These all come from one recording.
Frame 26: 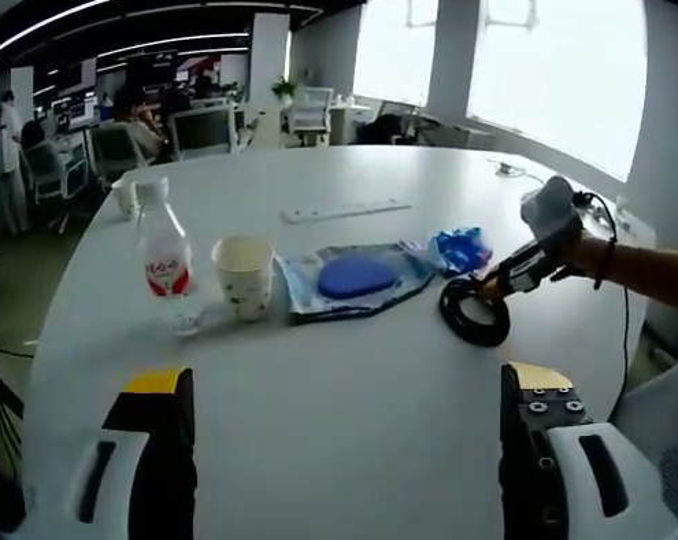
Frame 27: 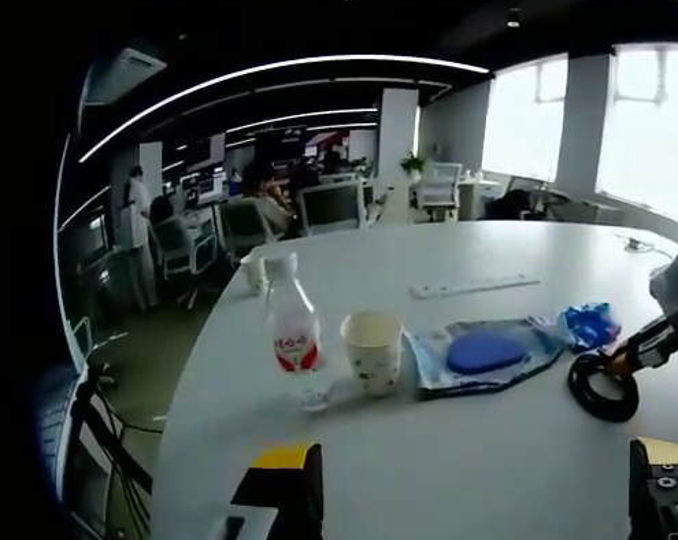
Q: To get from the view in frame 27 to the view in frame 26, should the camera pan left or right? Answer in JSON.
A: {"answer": "right"}
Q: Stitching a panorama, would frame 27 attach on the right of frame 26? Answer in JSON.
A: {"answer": "no"}
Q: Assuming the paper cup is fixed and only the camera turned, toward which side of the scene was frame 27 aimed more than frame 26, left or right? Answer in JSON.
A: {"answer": "left"}
